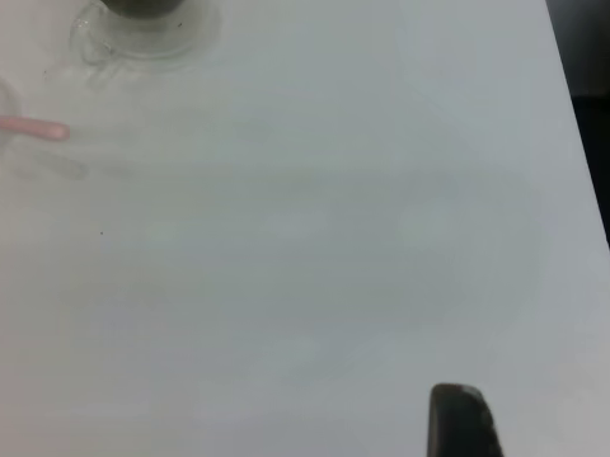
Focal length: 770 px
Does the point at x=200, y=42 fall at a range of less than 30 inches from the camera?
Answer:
Yes
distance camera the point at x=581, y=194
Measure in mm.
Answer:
About 527 millimeters
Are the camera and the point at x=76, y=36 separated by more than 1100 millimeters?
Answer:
No
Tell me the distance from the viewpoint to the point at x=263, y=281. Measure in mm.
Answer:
About 485 millimeters
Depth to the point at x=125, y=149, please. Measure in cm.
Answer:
About 52.5 centimeters
